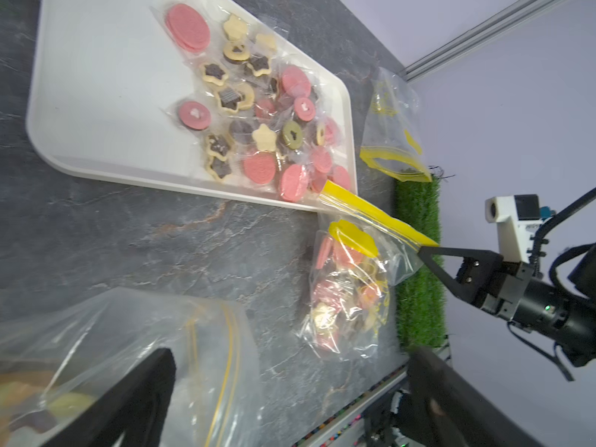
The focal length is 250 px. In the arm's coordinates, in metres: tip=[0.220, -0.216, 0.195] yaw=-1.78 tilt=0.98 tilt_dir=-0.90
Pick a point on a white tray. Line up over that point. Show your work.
White tray: at (110, 75)
Where the gripper would land: (148, 317)
Offset right in the picture ≈ -0.053 m
Offset up in the picture ≈ 0.194 m
Picture right, in the arm's axes = (cos(yaw), sin(yaw)) = (cos(-1.78), sin(-1.78)) = (-0.208, -0.978)
Picture up, in the arm's axes = (-sin(yaw), cos(yaw)) = (0.978, -0.208)
Move = offset right * picture right + offset up * picture up = -0.053 * (-0.208, -0.978) + 0.194 * (0.978, -0.208) = (0.201, 0.011) m
New position = tip + move = (0.220, -0.216) + (0.201, 0.011) = (0.421, -0.205) m
Distance to move = sqrt(0.201^2 + 0.011^2) = 0.201 m
Lined up already (within 0.02 m)? 0.201 >= 0.02, so no
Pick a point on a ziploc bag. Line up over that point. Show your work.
Ziploc bag: at (368, 246)
Where the gripper would land: (148, 317)
Offset right in the picture ≈ 0.232 m
Offset up in the picture ≈ 0.070 m
Picture right, in the arm's axes = (cos(yaw), sin(yaw)) = (cos(-1.78), sin(-1.78)) = (-0.208, -0.978)
Picture up, in the arm's axes = (-sin(yaw), cos(yaw)) = (0.978, -0.208)
Move = offset right * picture right + offset up * picture up = 0.232 * (-0.208, -0.978) + 0.070 * (0.978, -0.208) = (0.020, -0.241) m
New position = tip + move = (0.220, -0.216) + (0.020, -0.241) = (0.240, -0.457) m
Distance to move = sqrt(0.020^2 + (-0.241)^2) = 0.242 m
Lined up already (within 0.02 m)? 0.242 >= 0.02, so no
